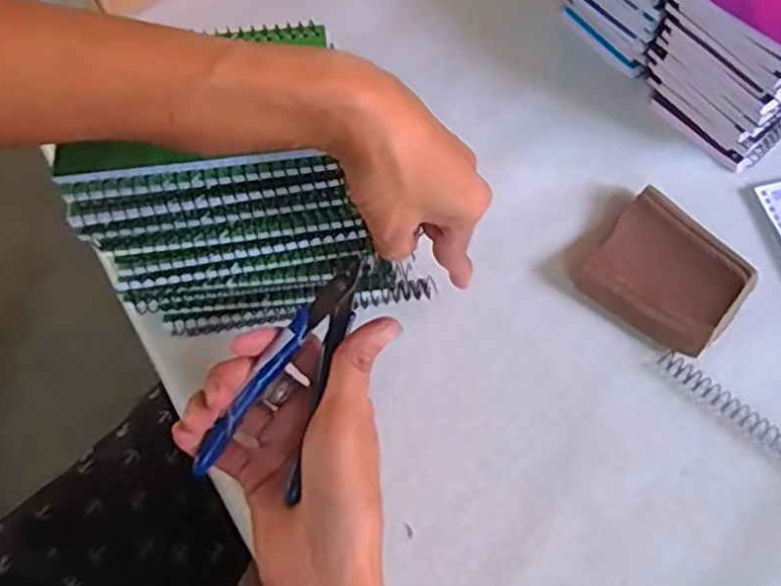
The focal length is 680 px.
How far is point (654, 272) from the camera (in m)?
0.42
